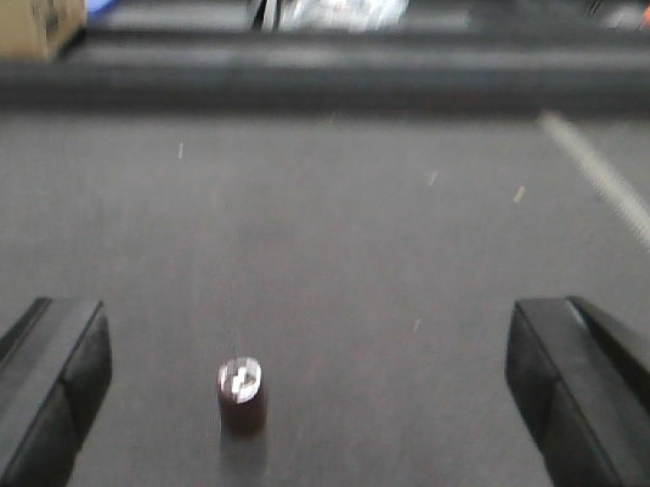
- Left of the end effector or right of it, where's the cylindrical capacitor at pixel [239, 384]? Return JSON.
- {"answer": "left"}
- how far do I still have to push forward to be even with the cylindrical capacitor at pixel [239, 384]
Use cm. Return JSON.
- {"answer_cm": 23.8}
